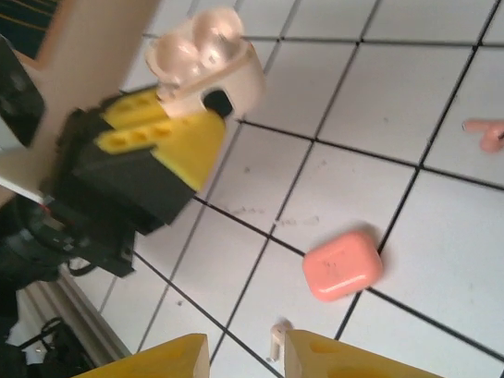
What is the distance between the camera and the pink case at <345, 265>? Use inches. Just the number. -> 10.7
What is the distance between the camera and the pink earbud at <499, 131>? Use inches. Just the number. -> 9.3
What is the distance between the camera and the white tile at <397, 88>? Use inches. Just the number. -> 12.0
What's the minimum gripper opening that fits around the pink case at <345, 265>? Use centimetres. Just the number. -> 5.7
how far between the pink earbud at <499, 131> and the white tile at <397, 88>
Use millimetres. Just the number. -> 93
